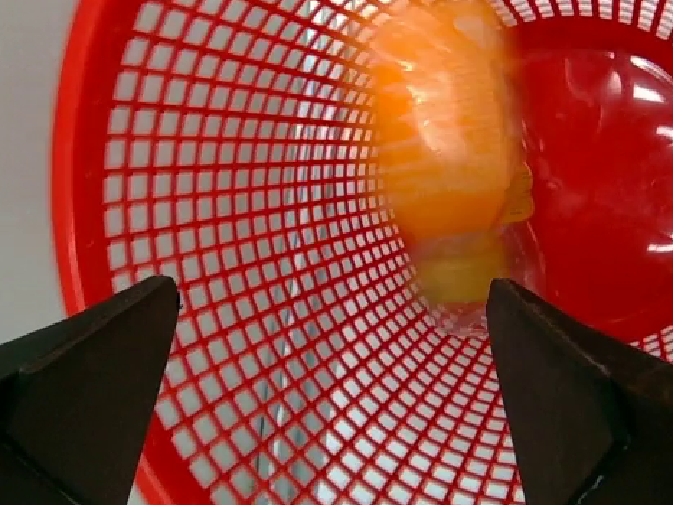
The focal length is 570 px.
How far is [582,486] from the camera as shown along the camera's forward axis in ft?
0.288

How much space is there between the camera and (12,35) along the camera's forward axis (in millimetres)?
365

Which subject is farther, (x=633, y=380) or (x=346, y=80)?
(x=346, y=80)

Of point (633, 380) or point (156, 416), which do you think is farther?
point (156, 416)

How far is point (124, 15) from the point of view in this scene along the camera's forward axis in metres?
0.171

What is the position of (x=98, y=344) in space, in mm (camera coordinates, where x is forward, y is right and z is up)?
(109, -45, -17)

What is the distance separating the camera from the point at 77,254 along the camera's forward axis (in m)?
0.190

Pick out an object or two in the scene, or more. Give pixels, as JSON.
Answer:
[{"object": "red mesh basket", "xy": [117, 163]}]

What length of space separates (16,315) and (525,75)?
355 mm

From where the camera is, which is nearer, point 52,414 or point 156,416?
point 52,414

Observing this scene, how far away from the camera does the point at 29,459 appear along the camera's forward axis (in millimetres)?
87

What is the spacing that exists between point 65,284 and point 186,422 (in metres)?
0.065

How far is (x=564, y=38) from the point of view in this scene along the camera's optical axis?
0.277 metres

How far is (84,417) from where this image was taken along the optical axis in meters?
0.104

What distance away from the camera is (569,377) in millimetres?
92

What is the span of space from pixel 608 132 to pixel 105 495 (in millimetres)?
271

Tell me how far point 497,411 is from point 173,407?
148mm

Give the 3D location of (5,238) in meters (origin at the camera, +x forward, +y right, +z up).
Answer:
(0.378, -0.220, 0.009)
